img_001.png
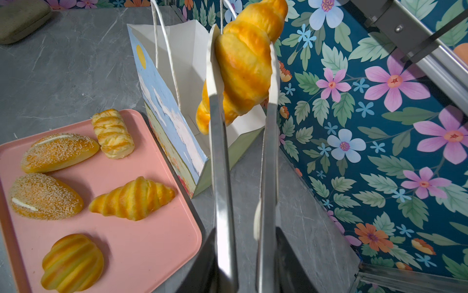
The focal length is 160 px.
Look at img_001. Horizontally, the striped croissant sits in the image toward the left.
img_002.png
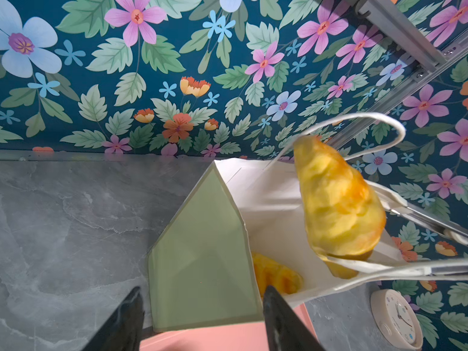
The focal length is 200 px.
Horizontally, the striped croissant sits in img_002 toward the right.
